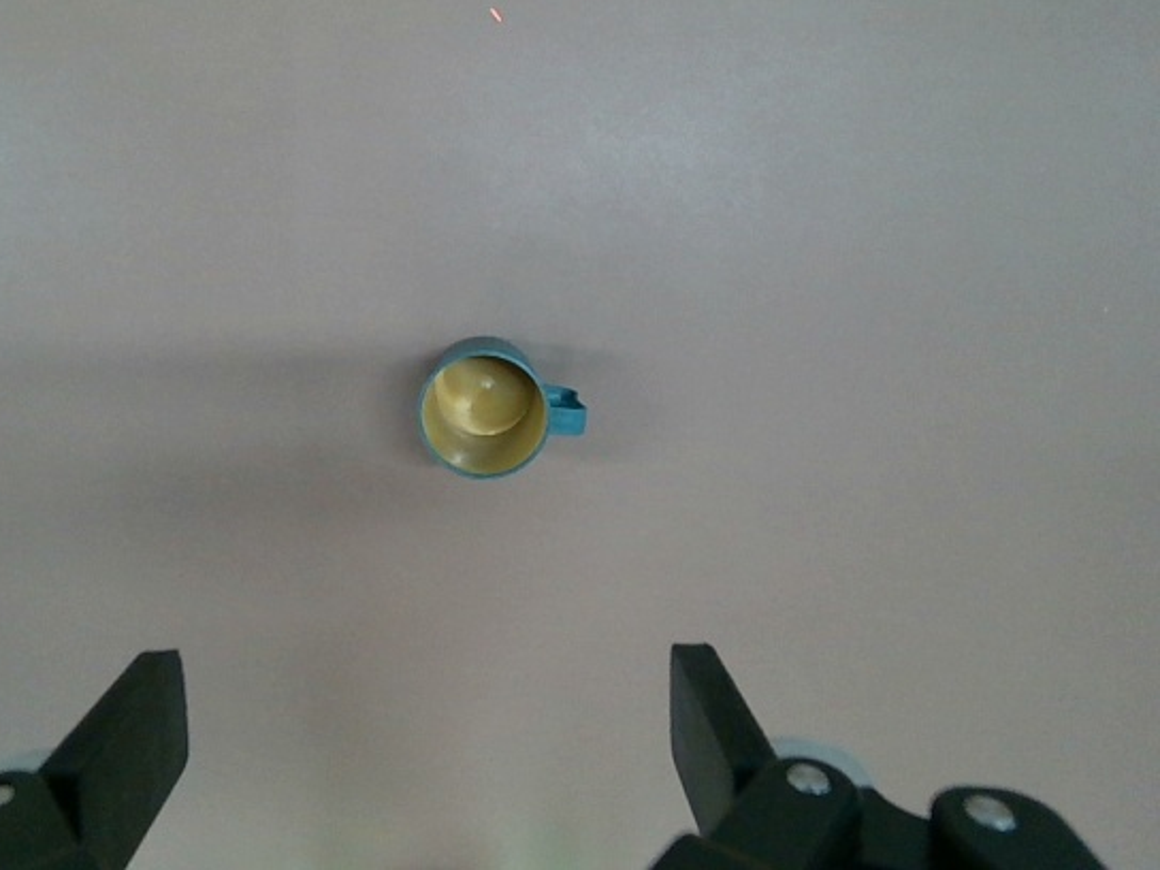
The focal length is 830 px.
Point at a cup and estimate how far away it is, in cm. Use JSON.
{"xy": [489, 412], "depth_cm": 60.3}
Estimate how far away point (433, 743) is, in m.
0.652
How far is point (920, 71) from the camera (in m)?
0.562
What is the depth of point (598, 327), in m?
0.596
